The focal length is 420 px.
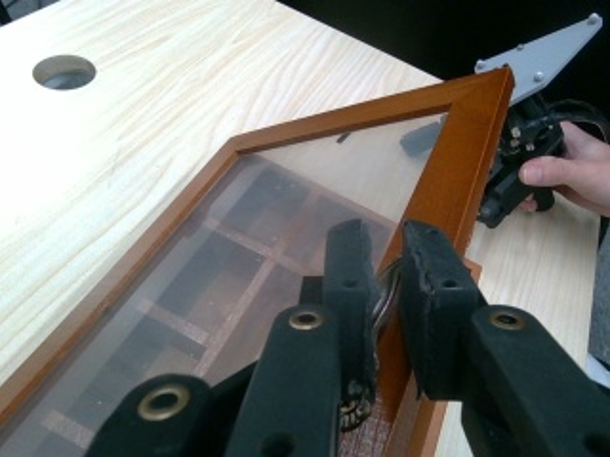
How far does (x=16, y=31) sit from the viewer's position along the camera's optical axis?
1.355ft

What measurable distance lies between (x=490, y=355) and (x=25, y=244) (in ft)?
1.052

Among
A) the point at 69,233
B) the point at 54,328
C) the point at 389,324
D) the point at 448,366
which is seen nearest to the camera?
the point at 448,366

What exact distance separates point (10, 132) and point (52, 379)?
8.55 inches

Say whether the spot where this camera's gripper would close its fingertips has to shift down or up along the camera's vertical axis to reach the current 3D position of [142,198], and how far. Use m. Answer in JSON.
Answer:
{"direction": "up", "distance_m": 0.030}

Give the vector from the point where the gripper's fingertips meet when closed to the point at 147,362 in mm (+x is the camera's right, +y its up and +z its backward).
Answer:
(-100, -61, -107)

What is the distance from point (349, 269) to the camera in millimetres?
85

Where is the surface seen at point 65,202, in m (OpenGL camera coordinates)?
(-0.174, 0.019, -0.320)

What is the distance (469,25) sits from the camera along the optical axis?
496mm

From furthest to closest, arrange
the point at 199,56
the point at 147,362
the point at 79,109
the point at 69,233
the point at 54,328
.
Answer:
the point at 199,56
the point at 79,109
the point at 69,233
the point at 54,328
the point at 147,362

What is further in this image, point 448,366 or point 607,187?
point 607,187

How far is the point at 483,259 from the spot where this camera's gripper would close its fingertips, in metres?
0.272

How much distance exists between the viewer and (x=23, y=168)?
0.330m

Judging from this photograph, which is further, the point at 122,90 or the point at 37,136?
the point at 122,90

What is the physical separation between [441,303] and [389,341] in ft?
0.104

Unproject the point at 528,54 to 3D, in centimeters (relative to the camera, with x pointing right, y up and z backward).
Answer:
(16.0, 12.5, -28.1)

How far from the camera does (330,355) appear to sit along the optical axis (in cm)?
6.3

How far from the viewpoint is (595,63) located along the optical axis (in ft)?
1.550

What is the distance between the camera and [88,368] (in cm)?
23.0

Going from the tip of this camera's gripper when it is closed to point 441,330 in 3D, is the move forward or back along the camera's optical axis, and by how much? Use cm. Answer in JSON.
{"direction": "back", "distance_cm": 3.7}

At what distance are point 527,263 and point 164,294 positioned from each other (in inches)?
11.71

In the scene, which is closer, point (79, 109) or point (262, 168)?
point (262, 168)

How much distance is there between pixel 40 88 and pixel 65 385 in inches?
10.74

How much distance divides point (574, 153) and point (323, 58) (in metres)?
0.283

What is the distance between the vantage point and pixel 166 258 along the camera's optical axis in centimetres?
27.1

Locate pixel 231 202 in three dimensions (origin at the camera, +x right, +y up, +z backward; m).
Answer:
(-0.048, 0.017, -0.284)

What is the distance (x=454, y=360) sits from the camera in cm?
7.7
